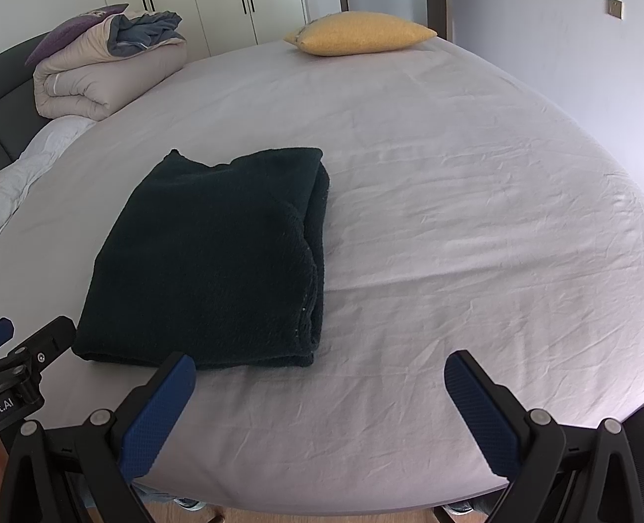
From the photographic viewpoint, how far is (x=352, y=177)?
0.341 meters

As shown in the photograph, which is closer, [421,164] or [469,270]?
[469,270]

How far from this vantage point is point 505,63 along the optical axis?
57.28 inches

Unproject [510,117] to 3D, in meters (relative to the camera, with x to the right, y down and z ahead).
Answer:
(0.321, -0.247, 0.404)

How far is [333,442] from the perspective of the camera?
0.169 m

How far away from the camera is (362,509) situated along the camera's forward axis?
14.8cm

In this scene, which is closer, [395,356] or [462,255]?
[395,356]

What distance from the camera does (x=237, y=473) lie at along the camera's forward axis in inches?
6.39

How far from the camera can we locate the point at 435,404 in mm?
172

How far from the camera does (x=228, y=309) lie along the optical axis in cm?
19.7

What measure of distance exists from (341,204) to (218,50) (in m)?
2.351

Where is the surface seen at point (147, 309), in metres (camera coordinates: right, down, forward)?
(-0.136, 0.038, 0.208)

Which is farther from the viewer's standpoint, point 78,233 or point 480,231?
point 78,233

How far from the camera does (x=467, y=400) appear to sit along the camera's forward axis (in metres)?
0.088

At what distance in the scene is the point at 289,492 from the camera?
154 mm

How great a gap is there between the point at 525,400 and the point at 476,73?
0.724m

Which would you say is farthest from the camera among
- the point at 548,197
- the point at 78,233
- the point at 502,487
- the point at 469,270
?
the point at 78,233

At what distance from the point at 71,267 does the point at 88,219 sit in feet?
0.368

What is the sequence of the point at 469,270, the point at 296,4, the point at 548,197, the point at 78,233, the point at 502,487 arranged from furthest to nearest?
the point at 296,4, the point at 78,233, the point at 548,197, the point at 469,270, the point at 502,487

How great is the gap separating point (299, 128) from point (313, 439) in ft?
1.409

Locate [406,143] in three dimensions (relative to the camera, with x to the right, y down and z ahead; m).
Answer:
(0.114, -0.158, 0.377)

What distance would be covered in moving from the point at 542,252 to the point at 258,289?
25.5 centimetres

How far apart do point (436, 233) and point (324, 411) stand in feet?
0.597
